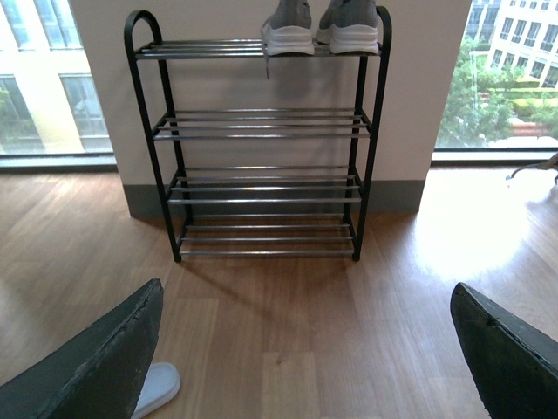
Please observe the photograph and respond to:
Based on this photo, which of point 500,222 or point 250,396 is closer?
point 250,396

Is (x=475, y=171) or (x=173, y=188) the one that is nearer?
(x=173, y=188)

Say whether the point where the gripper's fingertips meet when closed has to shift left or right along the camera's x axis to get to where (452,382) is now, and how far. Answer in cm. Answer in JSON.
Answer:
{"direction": "right", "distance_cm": 31.0}

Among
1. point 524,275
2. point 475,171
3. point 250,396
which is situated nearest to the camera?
point 250,396

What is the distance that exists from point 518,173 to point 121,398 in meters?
1.572

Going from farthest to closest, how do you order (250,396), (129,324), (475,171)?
(475,171), (250,396), (129,324)

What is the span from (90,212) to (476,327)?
4.016 ft

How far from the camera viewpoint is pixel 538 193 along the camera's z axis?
117.8 cm

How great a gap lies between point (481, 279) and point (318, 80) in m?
0.639

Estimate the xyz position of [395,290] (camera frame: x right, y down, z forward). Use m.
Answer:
(0.276, 0.182, 0.823)

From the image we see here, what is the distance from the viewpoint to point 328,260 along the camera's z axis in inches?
36.06

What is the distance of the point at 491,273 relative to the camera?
86.7 centimetres

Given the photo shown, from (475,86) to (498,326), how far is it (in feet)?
4.862

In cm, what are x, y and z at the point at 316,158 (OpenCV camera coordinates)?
(11.2, -16.4, 103.5)

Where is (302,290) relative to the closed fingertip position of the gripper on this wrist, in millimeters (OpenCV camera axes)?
(49, 160, 729)

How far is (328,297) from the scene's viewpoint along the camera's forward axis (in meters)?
0.810

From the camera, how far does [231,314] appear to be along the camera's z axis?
769 millimetres

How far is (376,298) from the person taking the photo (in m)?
0.803

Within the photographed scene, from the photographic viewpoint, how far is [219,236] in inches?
39.60

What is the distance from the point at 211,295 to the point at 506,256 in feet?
2.559

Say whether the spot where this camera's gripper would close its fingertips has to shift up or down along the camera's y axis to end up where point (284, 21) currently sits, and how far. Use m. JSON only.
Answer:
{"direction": "up", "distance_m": 0.343}

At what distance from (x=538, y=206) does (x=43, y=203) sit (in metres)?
1.636

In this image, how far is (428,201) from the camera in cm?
116.2

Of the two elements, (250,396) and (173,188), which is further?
(173,188)

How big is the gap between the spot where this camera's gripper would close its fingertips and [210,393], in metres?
0.620

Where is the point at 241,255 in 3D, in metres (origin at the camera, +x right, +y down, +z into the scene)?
(-0.102, 0.111, 0.931)

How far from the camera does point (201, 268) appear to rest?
893 mm
